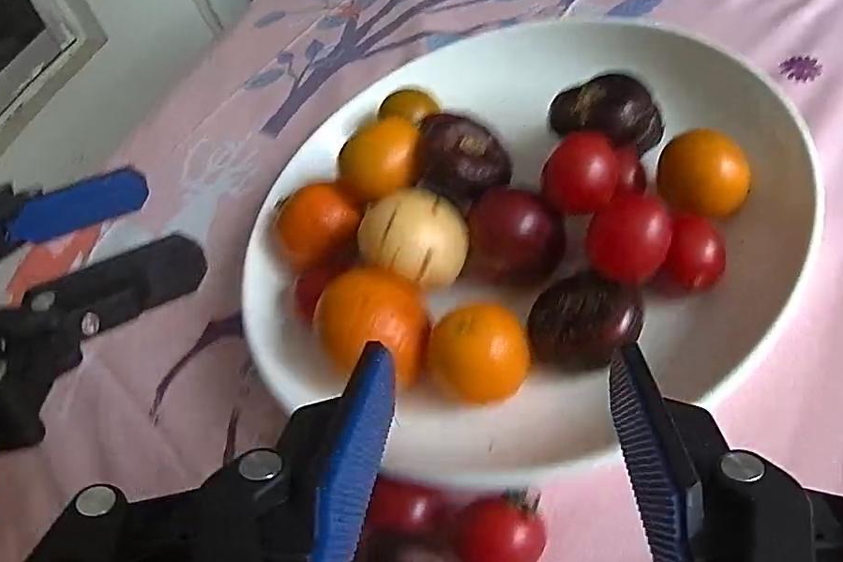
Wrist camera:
Input: From the camera's view, which side of the red tomato seen at <581, 174> should you push, right or left, to slide it away from the pale yellow fruit seen at <414, 234>?
Output: Left
Input: Someone behind the camera has a finger on the red tomato seen at <581, 174>. Should I tell them to slide it right or left to reach the pale yellow fruit seen at <414, 234>?
Output: Left
